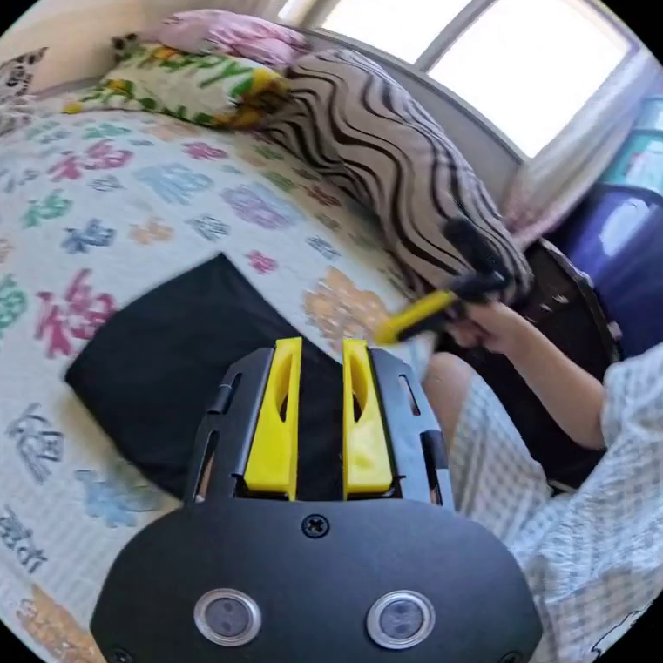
the surface at (466, 139) distance from lens:
31.3 inches
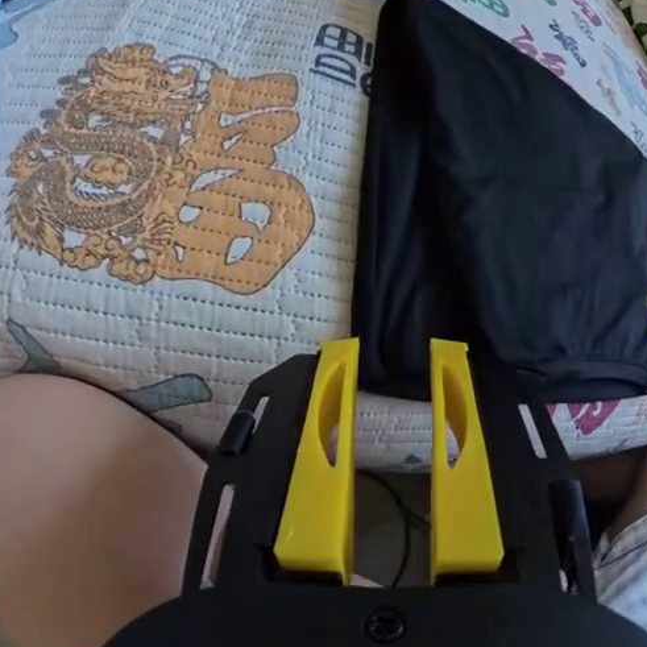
the surface at (269, 227) distance from lens:
9.5 inches
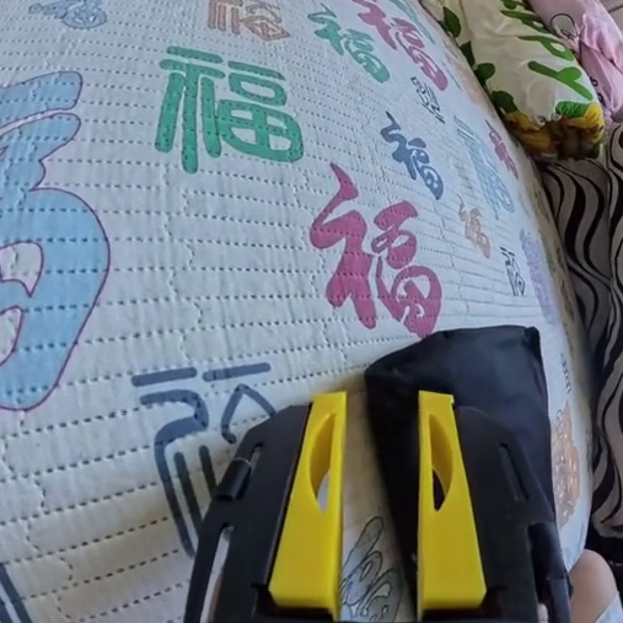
the surface at (209, 207) distance from lens:
7.4 inches
